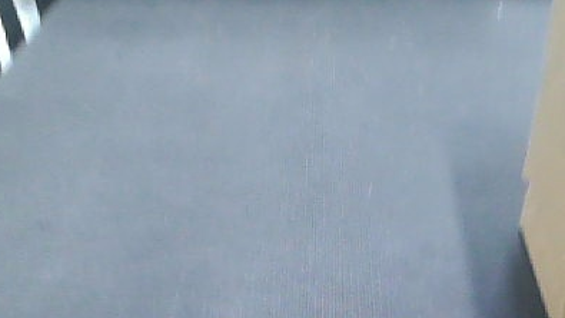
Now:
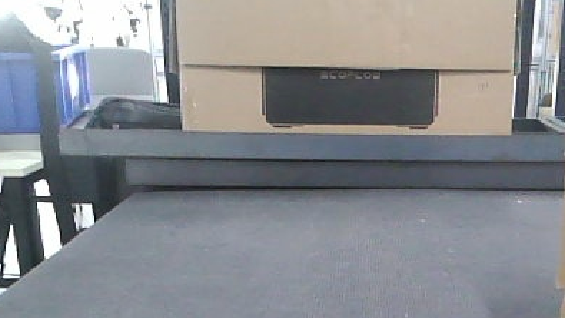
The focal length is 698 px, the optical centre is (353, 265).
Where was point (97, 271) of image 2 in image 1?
[42, 117]
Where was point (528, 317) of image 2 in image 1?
[493, 191]
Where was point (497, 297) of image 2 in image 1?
[464, 161]
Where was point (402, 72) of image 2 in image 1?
out of view
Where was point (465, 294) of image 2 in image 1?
[432, 157]
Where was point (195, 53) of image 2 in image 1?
out of view
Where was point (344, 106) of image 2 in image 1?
out of view
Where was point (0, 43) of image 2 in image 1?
out of view
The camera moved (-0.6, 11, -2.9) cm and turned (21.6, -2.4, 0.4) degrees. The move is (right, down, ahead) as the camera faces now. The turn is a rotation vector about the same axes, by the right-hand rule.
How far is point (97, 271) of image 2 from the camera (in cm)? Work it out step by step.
In image 1: (42, 117)
Lens distortion: small
Corrected for the turn = (42, 117) rotated by (-21.6, 2.4, -0.4) degrees = (79, 386)
Shift in y = 386 - 271 = 115 px
Pixels from centre = 386 - 265 = 121 px
Depth = (focal length * move down - pixels from centre * move ahead) / shift = (698 * 11 - 121 * (-2.9)) / 115 = (7678 - (-350.9)) / 115 = 8028.9 / 115 = 69.8 cm
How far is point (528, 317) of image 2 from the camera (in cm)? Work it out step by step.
In image 1: (493, 191)
Lens distortion: small
Corrected for the turn = (493, 191) rotated by (-21.6, 2.4, -0.4) degrees = (529, 459)
Shift in y = 459 - 317 = 142 px
Pixels from centre = 459 - 265 = 194 px
Depth = (focal length * move down - pixels from centre * move ahead) / shift = (698 * 11 - 194 * (-2.9)) / 142 = (7678 - (-562.6)) / 142 = 8240.6 / 142 = 58.0 cm
